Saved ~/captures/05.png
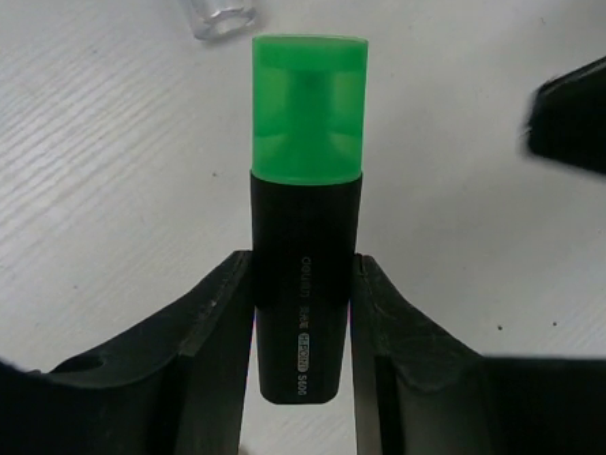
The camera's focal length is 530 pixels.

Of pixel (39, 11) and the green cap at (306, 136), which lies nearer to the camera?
The green cap at (306, 136).
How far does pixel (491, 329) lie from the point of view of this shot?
Roughly 28.9 cm.
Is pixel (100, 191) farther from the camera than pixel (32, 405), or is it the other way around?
Pixel (100, 191).
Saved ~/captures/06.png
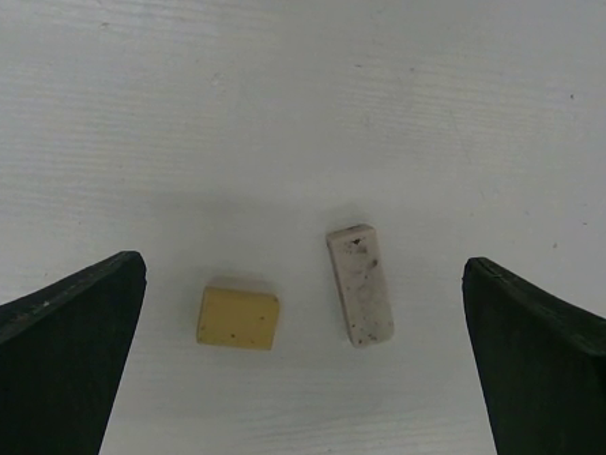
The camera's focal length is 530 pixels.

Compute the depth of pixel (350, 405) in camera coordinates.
Roughly 26.1 cm.
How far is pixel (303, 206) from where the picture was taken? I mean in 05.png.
Roughly 12.5 cm.
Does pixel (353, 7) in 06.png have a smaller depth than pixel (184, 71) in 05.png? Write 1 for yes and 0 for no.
1
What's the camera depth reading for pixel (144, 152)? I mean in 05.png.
Roughly 25.7 cm.
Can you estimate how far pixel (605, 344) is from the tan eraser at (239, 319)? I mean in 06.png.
Roughly 16.3 cm.
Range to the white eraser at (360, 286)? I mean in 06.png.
Roughly 23.6 cm.
